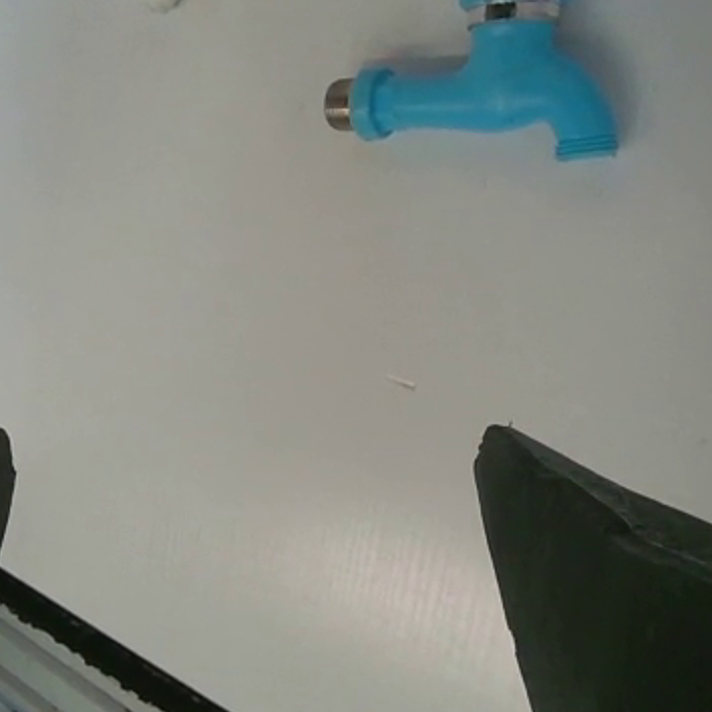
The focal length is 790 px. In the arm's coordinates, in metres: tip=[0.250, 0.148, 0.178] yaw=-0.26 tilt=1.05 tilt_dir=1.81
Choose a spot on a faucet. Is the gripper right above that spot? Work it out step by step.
Faucet: at (515, 83)
Going straight down, the gripper lands at: (550, 389)
Gap right in the image ≈ -0.004 m
Gap up in the image ≈ 0.104 m
Image right, in the arm's axes = (cos(yaw), sin(yaw)) = (cos(-0.26), sin(-0.26)) = (0.966, -0.257)
Image up, in the arm's axes = (-sin(yaw), cos(yaw)) = (0.257, 0.966)
Move = gap right × image right + gap up × image up = -0.004 × (0.966, -0.257) + 0.104 × (0.257, 0.966) = (0.023, 0.101) m
Goal = tip + move = (0.250, 0.148) + (0.023, 0.101) = (0.273, 0.249) m
Distance to move = √(0.023² + 0.101²) = 0.104 m
Lined up (within 0.02 m)? 0.104 ≥ 0.02, so no
